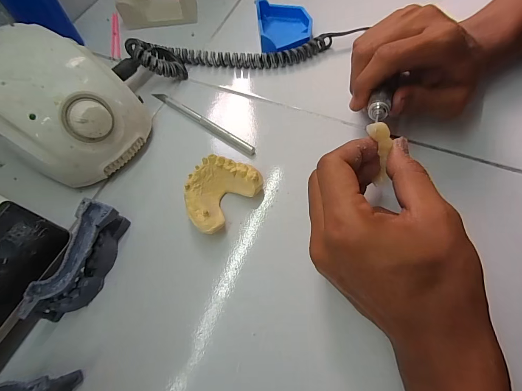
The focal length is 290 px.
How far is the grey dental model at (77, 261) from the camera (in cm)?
22.0
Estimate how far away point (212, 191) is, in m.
0.233
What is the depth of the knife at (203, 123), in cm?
29.5
